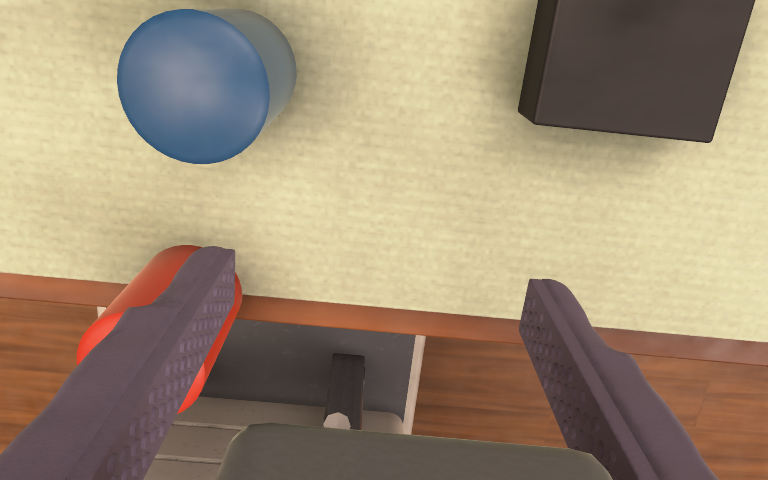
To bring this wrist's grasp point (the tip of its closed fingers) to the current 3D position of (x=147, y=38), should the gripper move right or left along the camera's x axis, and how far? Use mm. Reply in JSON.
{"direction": "left", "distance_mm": 89}

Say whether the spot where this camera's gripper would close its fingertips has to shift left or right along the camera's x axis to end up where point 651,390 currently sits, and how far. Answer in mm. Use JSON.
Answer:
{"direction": "right", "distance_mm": 54}

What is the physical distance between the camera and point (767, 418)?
1.354 meters

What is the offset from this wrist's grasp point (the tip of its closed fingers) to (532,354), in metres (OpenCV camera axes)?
(0.040, 0.016, -0.012)

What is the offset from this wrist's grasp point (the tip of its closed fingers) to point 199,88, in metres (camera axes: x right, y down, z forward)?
(-0.071, -0.073, 0.065)

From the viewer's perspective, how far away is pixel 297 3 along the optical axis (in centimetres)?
30.1

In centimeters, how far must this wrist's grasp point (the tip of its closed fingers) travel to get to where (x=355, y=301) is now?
19.7

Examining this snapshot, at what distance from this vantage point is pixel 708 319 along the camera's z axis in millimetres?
368

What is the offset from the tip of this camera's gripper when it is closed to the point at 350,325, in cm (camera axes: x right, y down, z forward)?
(-2.0, 3.9, 20.6)

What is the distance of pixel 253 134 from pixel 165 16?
2.11 inches

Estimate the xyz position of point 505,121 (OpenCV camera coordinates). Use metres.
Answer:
(0.066, -0.064, 0.323)

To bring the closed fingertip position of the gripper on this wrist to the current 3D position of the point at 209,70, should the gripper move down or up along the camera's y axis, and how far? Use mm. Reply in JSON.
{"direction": "up", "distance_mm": 80}

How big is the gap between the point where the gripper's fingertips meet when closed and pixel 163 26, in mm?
137

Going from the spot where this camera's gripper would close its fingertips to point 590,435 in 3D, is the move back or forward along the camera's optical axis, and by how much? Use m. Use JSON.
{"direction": "back", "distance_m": 0.054}

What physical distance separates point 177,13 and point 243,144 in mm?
54

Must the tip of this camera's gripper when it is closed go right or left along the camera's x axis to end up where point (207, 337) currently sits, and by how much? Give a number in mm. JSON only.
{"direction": "left", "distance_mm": 40}

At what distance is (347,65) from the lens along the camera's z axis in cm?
31.2

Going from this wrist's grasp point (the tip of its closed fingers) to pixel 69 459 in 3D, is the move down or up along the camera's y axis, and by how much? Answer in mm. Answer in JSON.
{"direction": "down", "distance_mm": 17}

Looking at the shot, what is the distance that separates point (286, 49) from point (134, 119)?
8.9 cm

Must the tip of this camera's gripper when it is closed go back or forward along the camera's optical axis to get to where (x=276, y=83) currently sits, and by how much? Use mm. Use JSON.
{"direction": "forward", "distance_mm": 85}
